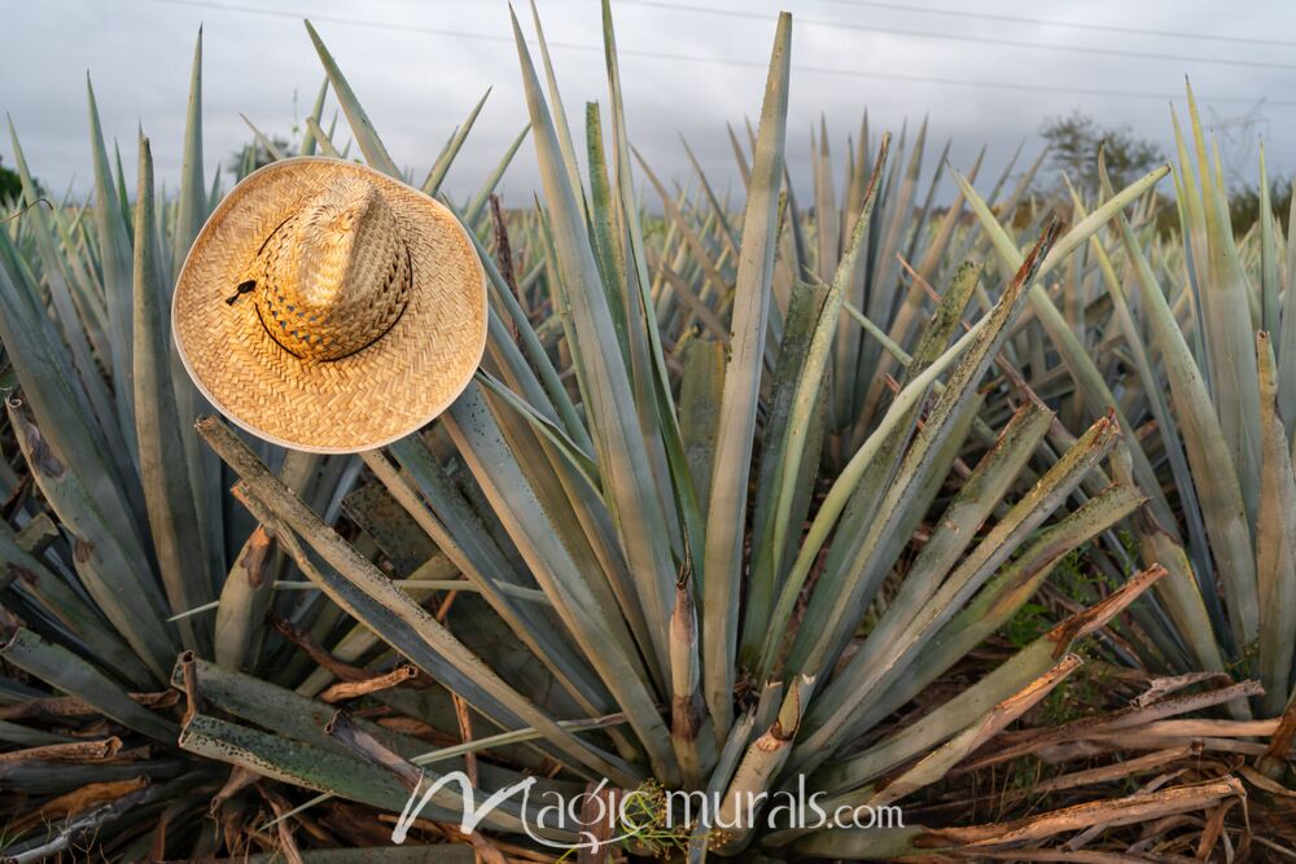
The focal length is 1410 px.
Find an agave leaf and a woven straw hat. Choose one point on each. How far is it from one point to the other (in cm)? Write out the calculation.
Agave leaf: pixel (744, 391), depth ≈ 160.9 cm
Woven straw hat: pixel (329, 307), depth ≈ 163.3 cm
Gap in the image plane ≈ 48.8 cm
Depth gap = 163.3 − 160.9 = 2.4 cm
Total distance = √(gap in the image plane² + depth gap²) = √(48.8² + 2.4²) = 48.9 cm
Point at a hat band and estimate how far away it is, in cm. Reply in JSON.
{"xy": [341, 355], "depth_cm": 172.3}
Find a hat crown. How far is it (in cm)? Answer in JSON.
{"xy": [333, 272], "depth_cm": 161.4}
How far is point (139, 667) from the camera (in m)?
1.999
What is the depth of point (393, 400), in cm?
168.9
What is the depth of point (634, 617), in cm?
179.9
